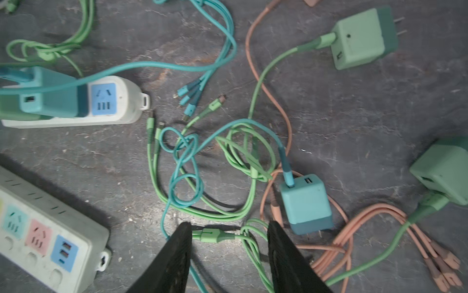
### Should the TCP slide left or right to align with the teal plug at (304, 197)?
right

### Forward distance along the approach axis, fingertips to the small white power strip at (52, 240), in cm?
around 7.0 centimetres

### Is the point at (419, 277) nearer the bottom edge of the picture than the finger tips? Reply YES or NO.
YES

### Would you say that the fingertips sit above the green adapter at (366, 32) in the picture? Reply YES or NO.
NO

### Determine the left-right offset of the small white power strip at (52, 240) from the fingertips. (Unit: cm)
21.9 centimetres to the left

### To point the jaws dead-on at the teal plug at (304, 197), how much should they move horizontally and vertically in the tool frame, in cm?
7.4 centimetres to the right / 3.0 centimetres down

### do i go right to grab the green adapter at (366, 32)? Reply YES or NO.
YES

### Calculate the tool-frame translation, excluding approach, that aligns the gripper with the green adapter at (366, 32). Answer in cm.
13.0 centimetres to the right / 10.3 centimetres up

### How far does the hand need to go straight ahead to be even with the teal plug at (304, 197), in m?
around 0.055 metres

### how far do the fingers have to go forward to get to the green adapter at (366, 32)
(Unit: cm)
around 11.6 centimetres

